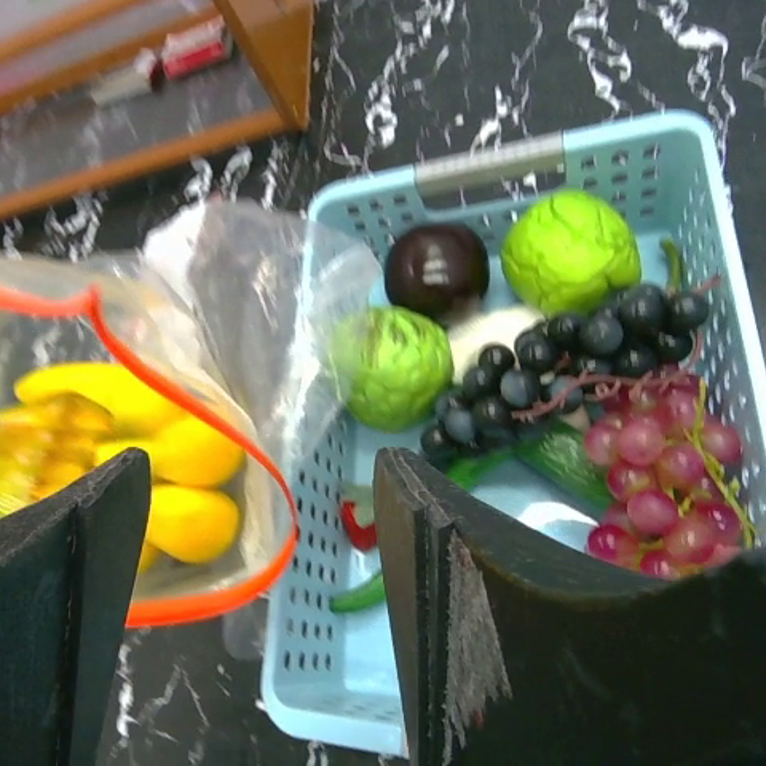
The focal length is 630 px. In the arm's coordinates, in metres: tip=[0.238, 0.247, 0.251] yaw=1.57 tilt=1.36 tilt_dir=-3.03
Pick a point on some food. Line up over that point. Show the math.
Food: pixel (570, 251)
Going straight down, the gripper lands at: (468, 587)
Gap right in the image ≈ 0.085 m
Gap up in the image ≈ 0.151 m
Image right, in the arm's axes = (cos(yaw), sin(yaw)) = (cos(1.57), sin(1.57)) = (0.001, 1.000)
Image up, in the arm's axes = (-sin(yaw), cos(yaw)) = (-1.000, 0.001)
Move = gap right × image right + gap up × image up = 0.085 × (0.001, 1.000) + 0.151 × (-1.000, 0.001) = (-0.151, 0.085) m
Target = tip + move = (0.238, 0.247) + (-0.151, 0.085) = (0.087, 0.332) m
Distance to move = √((-0.151)² + 0.085²) = 0.173 m
Lined up to begin with (within 0.02 m)? 0.173 ≥ 0.02, so no
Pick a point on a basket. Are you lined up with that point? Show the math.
Basket: pixel (329, 663)
Going straight down, the gripper lands at: (468, 587)
Gap right in the image ≈ -0.071 m
Gap up in the image ≈ -0.036 m
Image right, in the arm's axes = (cos(yaw), sin(yaw)) = (cos(1.57), sin(1.57)) = (0.001, 1.000)
Image up, in the arm's axes = (-sin(yaw), cos(yaw)) = (-1.000, 0.001)
Move = gap right × image right + gap up × image up = -0.071 × (0.001, 1.000) + (-0.036) × (-1.000, 0.001) = (0.036, -0.071) m
Target = tip + move = (0.238, 0.247) + (0.036, -0.071) = (0.274, 0.176) m
Distance to move = √(0.036² + (-0.071)²) = 0.080 m
Lined up (within 0.02 m)? 0.080 ≥ 0.02, so no
